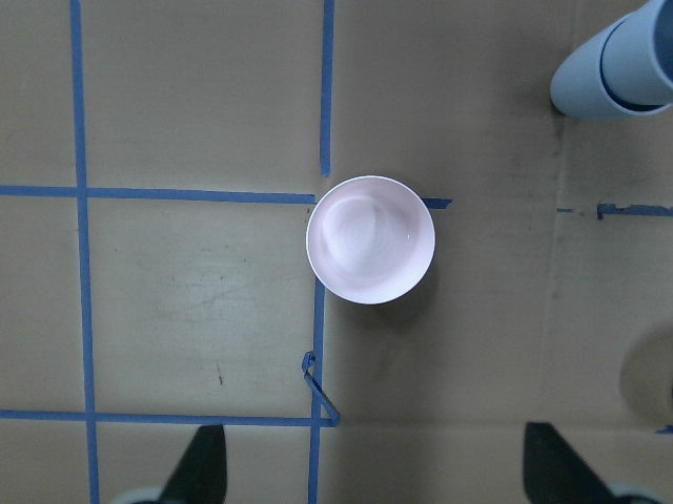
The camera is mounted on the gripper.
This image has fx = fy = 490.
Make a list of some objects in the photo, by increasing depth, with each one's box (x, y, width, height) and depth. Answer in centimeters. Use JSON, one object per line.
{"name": "light blue cup", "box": [603, 0, 70, 105], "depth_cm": 33.2}
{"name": "light blue cup", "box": [550, 16, 116, 104], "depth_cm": 41.1}
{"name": "white bowl", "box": [306, 175, 129, 129], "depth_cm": 49.1}

